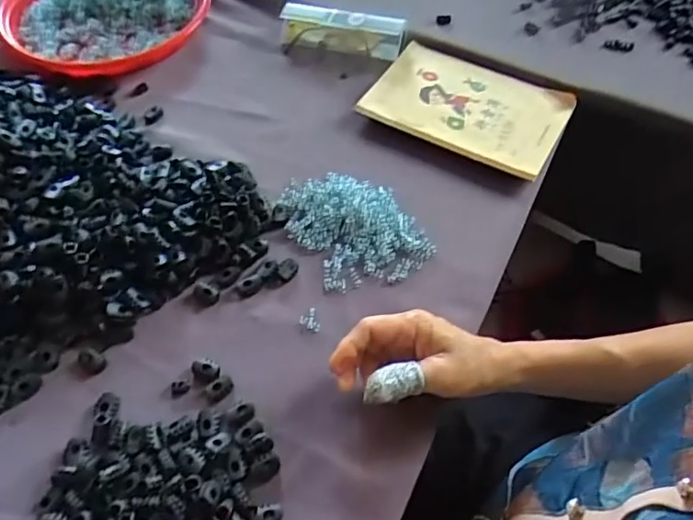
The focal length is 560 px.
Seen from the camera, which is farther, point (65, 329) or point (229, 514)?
point (65, 329)

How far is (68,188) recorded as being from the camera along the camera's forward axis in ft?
1.726

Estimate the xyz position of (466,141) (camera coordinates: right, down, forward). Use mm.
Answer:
(130, -129, 604)

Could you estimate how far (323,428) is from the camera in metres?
0.432

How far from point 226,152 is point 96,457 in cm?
32.9

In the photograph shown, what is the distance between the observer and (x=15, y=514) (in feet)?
1.306

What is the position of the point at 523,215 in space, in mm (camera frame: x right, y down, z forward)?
(180, -45, 567)

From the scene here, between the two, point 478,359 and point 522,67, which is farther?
point 522,67

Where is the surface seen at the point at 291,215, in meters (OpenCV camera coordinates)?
(-0.053, -0.043, 0.545)

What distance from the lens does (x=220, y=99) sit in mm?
646

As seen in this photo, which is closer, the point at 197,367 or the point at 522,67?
the point at 197,367

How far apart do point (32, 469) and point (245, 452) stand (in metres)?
0.161

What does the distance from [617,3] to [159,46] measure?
605 mm

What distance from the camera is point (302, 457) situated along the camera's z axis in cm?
41.8

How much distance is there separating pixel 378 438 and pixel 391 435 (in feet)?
0.037

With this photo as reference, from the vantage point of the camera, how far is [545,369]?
41.6 cm

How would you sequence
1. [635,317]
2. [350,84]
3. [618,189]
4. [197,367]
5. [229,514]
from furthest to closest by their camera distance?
[635,317] → [618,189] → [350,84] → [197,367] → [229,514]

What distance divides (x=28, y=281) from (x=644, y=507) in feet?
1.523

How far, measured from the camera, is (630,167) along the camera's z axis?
79.4cm

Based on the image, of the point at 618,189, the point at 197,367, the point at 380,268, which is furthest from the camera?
the point at 618,189

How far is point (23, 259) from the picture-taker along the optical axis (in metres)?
0.477

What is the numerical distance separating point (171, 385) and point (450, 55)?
495 mm

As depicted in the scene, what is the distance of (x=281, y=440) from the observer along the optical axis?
0.424 meters
